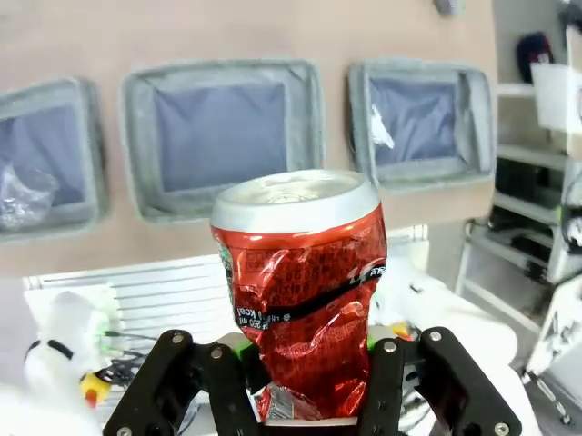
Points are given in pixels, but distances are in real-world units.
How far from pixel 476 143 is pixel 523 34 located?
6.414 ft

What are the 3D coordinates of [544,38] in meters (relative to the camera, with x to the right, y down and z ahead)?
(1.517, -1.119, 1.335)

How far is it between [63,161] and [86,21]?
0.760ft

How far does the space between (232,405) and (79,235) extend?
1.743 feet

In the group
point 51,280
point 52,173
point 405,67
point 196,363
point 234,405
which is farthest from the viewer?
point 51,280

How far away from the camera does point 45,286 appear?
60.8 cm

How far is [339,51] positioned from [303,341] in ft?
1.755

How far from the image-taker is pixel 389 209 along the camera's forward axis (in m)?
0.636

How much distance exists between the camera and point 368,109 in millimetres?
486

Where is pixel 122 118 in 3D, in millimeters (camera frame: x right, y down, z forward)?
(-225, -138, 380)

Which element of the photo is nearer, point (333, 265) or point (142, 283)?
point (333, 265)

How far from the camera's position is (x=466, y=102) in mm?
572

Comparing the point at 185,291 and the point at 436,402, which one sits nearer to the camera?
the point at 436,402

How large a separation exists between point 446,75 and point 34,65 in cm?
75.6

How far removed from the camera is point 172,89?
451 millimetres

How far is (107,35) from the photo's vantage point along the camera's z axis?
1.307 feet

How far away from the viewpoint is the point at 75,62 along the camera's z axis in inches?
15.56

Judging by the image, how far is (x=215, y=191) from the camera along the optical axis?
1.727 ft

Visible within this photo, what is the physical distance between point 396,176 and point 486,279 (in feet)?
6.683

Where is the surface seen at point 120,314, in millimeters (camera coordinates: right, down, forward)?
(-406, 215, 682)

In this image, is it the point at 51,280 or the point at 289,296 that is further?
the point at 51,280

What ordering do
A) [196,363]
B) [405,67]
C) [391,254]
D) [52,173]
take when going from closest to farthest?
1. [196,363]
2. [52,173]
3. [405,67]
4. [391,254]

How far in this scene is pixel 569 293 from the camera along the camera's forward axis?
4.070ft
